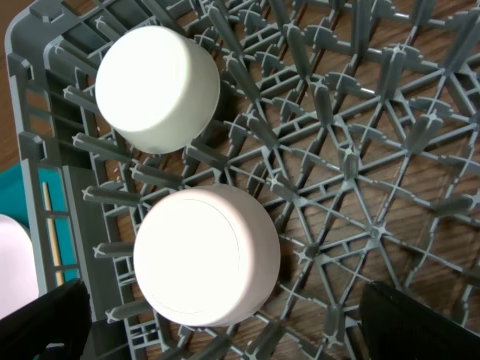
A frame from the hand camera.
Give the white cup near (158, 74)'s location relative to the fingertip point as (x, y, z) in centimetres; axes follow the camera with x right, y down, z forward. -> (-5.5, -12.1, 17.3)
